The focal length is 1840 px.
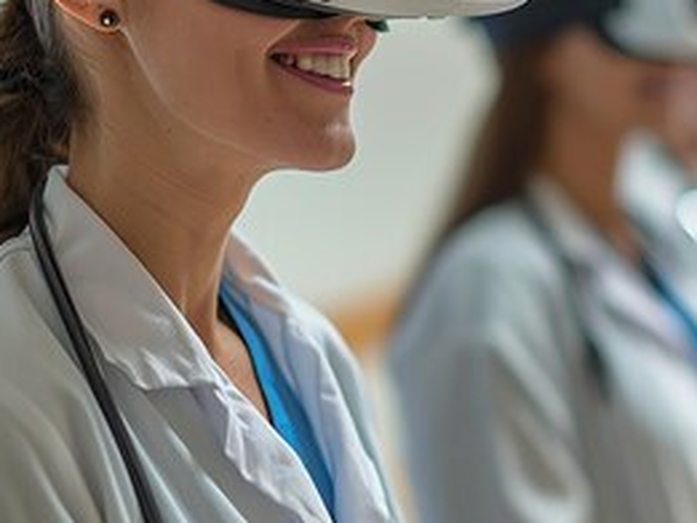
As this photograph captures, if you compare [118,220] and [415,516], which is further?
[415,516]

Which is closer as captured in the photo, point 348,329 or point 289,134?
point 289,134

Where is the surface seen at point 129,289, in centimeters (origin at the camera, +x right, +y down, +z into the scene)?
(-12, 2, 106)

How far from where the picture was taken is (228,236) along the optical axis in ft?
3.92

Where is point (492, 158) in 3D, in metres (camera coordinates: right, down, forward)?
(0.16, -0.12, 2.06)

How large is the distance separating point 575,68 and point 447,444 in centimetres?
48

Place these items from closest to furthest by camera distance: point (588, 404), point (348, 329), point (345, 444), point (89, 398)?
point (89, 398) → point (345, 444) → point (588, 404) → point (348, 329)

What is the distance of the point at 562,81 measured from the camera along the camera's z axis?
2067 millimetres

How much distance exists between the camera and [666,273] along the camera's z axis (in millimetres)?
2171

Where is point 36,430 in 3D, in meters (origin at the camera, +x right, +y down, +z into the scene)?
(-0.16, 0.09, 0.95)

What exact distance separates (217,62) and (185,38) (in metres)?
0.02

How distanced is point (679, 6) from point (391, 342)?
1.61 ft

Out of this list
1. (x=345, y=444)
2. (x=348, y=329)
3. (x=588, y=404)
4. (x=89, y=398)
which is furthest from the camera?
(x=348, y=329)

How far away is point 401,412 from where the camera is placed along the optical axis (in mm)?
1888

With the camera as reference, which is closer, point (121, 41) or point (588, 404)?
point (121, 41)

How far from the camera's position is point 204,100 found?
103cm

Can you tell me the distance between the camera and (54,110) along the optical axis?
1.13 meters

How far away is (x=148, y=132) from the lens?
1074mm

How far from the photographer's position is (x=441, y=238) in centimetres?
203

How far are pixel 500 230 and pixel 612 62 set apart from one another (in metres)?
0.25

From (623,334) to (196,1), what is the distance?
105 cm

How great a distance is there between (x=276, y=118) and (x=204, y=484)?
0.21 metres

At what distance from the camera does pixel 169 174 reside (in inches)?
42.9
